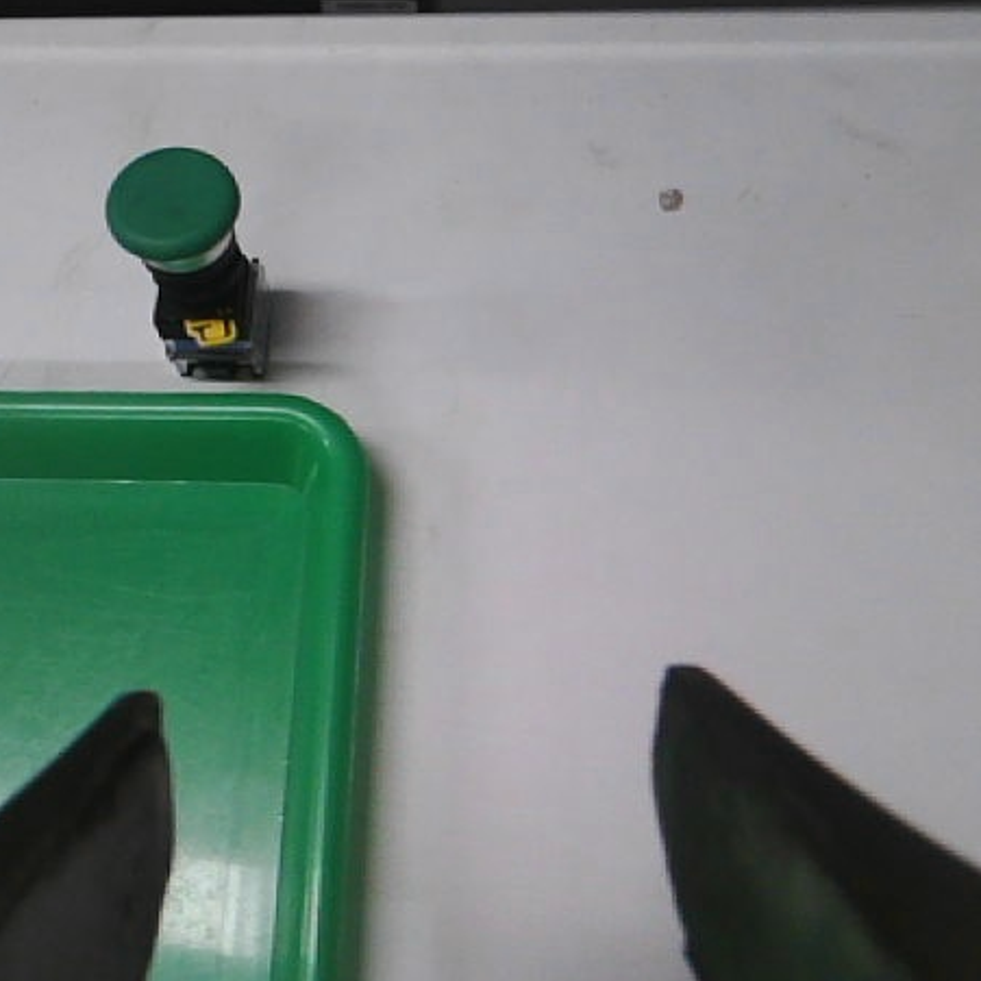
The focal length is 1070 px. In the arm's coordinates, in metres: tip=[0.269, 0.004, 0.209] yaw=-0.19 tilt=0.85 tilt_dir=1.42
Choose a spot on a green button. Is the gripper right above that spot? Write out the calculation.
Green button: pixel (172, 201)
Spot straight below the gripper: (461, 933)
Offset right in the image ≈ -0.073 m
Offset up in the image ≈ 0.185 m
Image right, in the arm's axes = (cos(yaw), sin(yaw)) = (cos(-0.19), sin(-0.19)) = (0.982, -0.189)
Image up, in the arm's axes = (-sin(yaw), cos(yaw)) = (0.189, 0.982)
Move = offset right × image right + offset up × image up = -0.073 × (0.982, -0.189) + 0.185 × (0.189, 0.982) = (-0.037, 0.195) m
Target = tip + move = (0.269, 0.004) + (-0.037, 0.195) = (0.232, 0.199) m
Length of the move = √((-0.037)² + 0.195²) = 0.198 m
Lined up (within 0.02 m)? 0.198 ≥ 0.02, so no
